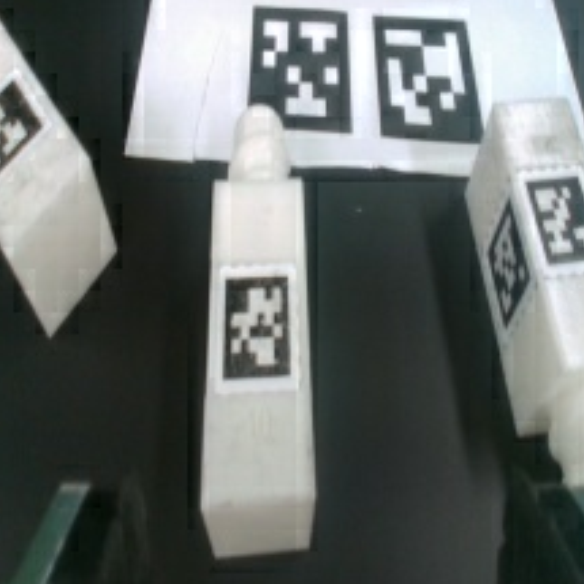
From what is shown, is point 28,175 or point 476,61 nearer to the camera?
point 28,175

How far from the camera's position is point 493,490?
14.5 cm

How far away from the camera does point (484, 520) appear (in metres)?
0.142

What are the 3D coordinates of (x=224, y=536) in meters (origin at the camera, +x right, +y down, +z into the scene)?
(-0.020, 0.040, 0.125)

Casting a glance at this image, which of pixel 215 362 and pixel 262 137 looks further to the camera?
pixel 262 137

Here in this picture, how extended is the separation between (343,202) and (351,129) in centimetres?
2.5

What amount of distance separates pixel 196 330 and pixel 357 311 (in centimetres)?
6.2

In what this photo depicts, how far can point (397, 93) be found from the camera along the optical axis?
0.203m

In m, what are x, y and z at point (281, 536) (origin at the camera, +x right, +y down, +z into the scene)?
(-0.003, 0.041, 0.130)

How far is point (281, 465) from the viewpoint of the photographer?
116mm

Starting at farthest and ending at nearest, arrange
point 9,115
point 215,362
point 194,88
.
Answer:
point 194,88, point 9,115, point 215,362

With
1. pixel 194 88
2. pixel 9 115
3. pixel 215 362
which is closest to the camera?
pixel 215 362

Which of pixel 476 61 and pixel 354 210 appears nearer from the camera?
pixel 354 210

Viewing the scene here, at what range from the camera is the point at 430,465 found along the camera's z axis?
5.81 inches

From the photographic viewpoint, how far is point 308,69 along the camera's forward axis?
0.677 ft

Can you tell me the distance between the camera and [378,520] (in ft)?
0.465

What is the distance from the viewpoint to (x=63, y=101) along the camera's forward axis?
19.7 centimetres

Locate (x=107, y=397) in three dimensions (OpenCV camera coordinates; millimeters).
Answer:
(-65, 21, 154)

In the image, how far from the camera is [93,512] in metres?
0.074

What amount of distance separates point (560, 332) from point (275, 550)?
0.096m

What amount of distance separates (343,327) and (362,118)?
0.064 metres

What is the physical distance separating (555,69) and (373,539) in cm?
16.5
